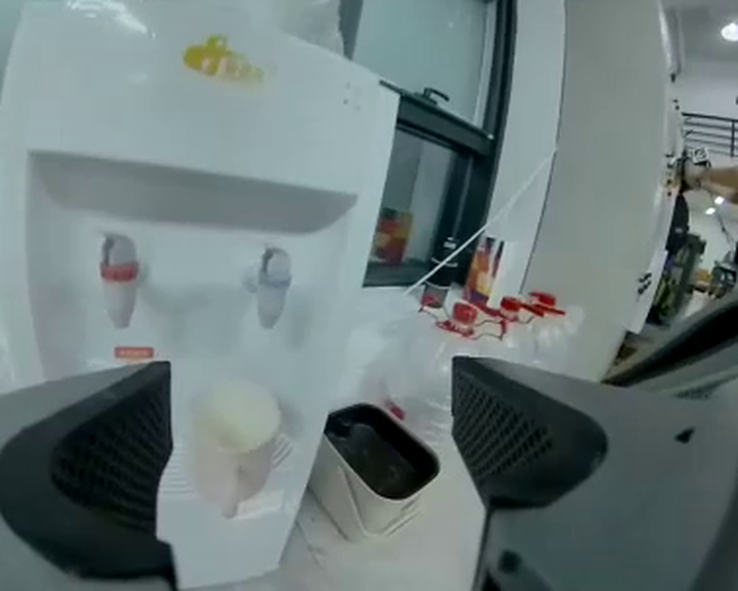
In this image, the depth of the spot at (517, 10) is roughly 943 mm.
In terms of distance to the camera, between the spot at (354, 161) and the spot at (568, 130) the larger belongs to the spot at (568, 130).
Between the spot at (528, 116) and the spot at (528, 69), the distance is 222 mm.
